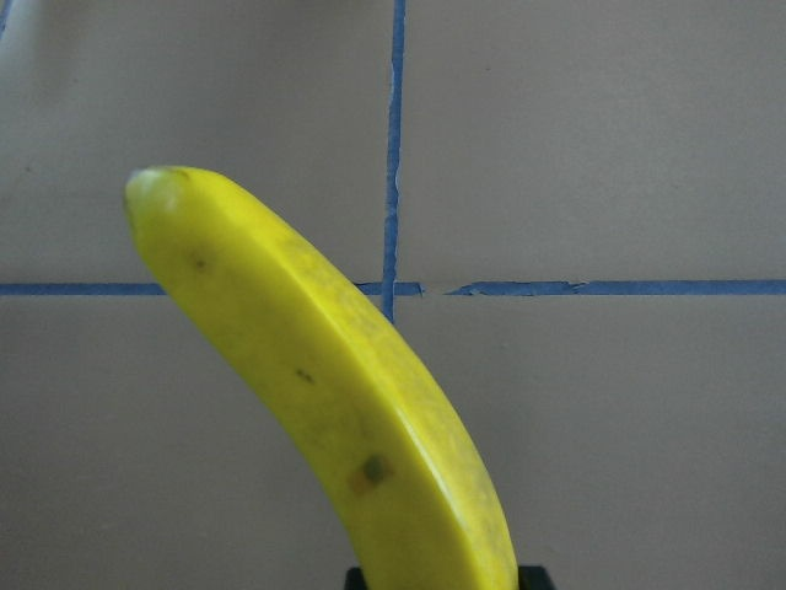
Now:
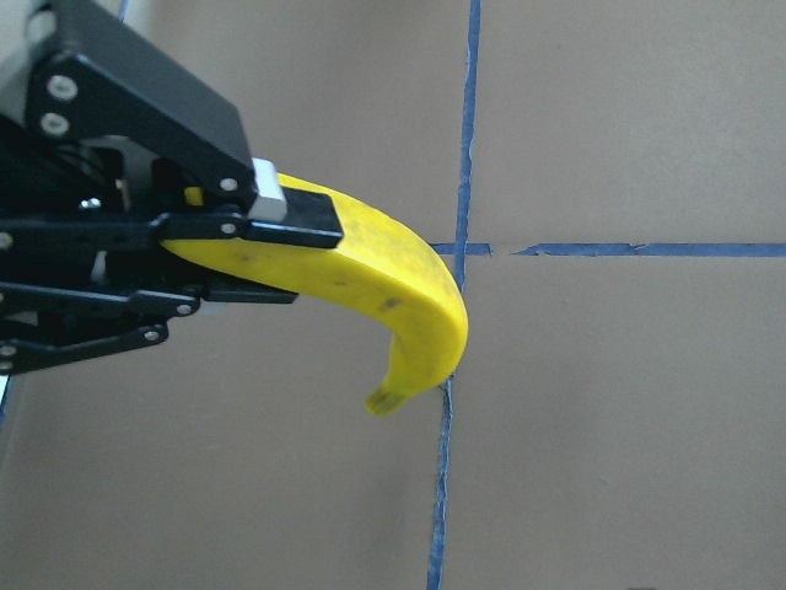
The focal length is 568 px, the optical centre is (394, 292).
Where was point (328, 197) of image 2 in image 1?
moved
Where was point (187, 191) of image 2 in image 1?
moved
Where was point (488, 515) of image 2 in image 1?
out of view
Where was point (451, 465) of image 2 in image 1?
hidden
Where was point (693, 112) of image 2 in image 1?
[628, 140]
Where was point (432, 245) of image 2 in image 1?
[359, 285]
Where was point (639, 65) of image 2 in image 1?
[571, 90]
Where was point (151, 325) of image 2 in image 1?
moved
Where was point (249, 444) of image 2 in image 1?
[150, 523]
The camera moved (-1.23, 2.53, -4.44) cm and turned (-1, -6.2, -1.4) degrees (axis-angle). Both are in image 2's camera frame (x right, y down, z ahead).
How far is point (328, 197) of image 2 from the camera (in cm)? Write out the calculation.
Same point in image 1: it moved, so can't triangulate
Depth ≈ 20.0 cm
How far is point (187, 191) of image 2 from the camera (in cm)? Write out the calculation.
Same point in image 1: it moved, so can't triangulate
Depth ≈ 16.1 cm
